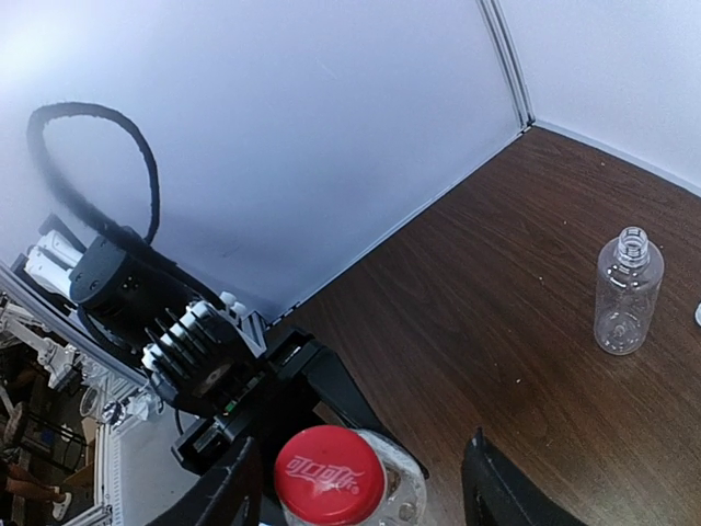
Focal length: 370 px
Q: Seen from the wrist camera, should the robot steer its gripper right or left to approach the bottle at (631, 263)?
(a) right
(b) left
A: (a) right
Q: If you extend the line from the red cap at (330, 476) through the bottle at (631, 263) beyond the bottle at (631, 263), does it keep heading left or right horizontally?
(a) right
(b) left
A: (a) right
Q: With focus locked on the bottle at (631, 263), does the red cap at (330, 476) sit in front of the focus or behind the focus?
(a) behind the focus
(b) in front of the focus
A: (b) in front of the focus
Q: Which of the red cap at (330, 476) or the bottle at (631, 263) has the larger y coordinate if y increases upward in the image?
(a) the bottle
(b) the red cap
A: (a) the bottle
